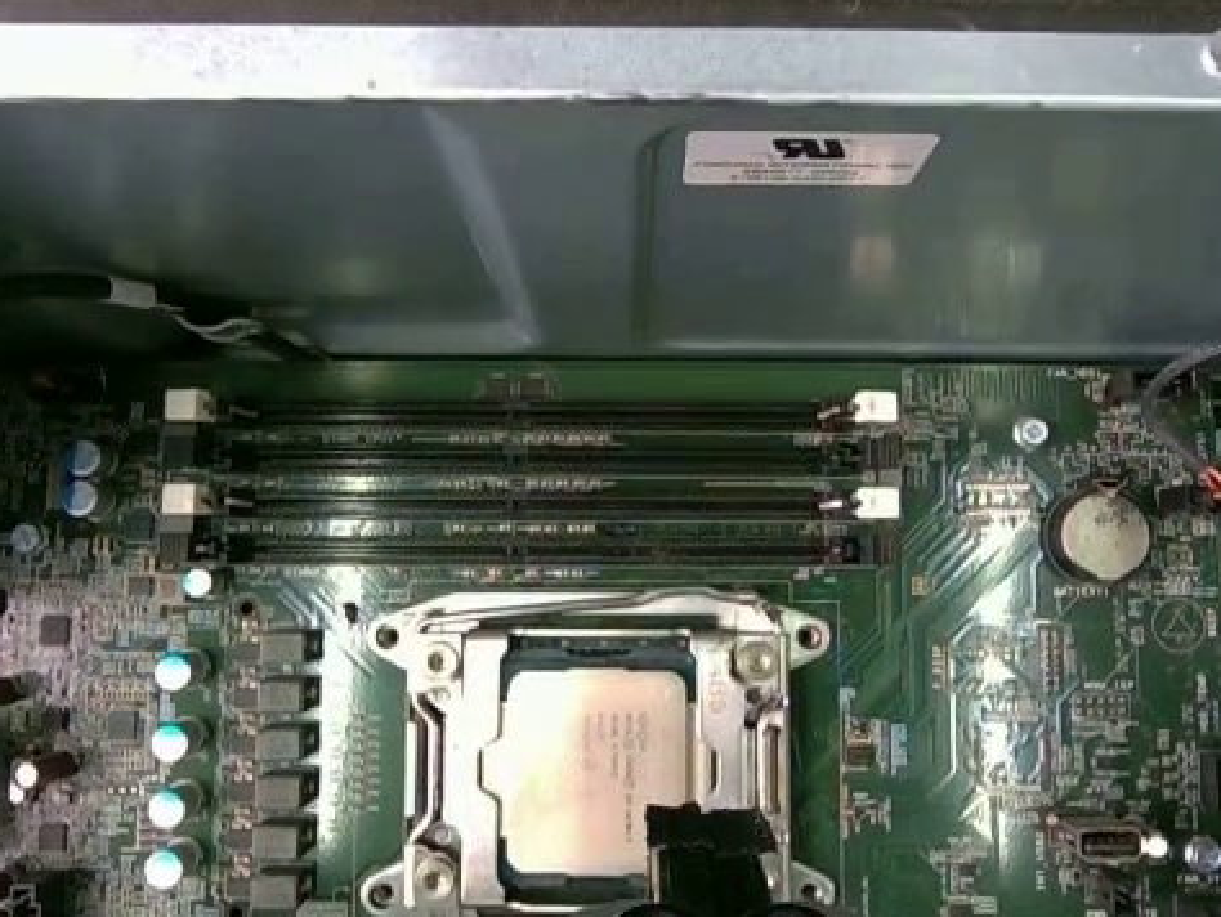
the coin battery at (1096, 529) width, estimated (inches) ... 0.9
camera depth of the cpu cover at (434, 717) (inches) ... 8.7
